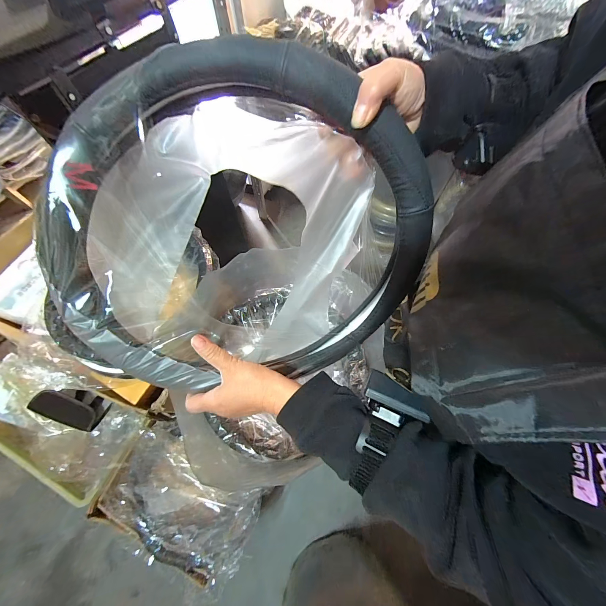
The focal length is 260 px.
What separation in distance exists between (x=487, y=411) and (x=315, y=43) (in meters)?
1.05

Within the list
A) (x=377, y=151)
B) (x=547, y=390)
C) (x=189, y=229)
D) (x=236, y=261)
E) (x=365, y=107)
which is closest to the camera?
(x=547, y=390)

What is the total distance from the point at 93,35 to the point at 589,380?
717 mm

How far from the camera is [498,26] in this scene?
1.742 feet

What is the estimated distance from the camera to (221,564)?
0.62 m

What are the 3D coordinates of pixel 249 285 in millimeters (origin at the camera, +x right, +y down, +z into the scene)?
(-130, -43, 625)

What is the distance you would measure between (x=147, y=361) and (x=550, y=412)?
324 mm

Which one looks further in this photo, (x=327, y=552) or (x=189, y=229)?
(x=327, y=552)

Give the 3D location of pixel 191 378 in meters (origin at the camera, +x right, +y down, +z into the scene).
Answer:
(-0.127, 0.085, 0.290)

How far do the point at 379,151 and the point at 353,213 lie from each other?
61mm

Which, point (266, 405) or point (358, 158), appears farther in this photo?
point (266, 405)

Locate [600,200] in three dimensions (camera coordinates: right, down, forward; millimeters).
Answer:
(140, -48, 121)

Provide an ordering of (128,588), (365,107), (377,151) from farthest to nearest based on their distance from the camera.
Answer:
(128,588), (377,151), (365,107)

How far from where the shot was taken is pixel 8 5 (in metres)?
0.34

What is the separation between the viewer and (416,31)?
1.961 ft

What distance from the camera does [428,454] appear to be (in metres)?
0.23

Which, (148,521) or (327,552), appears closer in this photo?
(148,521)

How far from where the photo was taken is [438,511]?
198mm

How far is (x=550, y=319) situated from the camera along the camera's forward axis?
141 mm

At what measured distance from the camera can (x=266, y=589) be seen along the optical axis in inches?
34.40

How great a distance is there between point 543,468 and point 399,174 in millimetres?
236

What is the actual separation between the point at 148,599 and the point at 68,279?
126.7 cm

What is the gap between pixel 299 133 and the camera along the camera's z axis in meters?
0.24
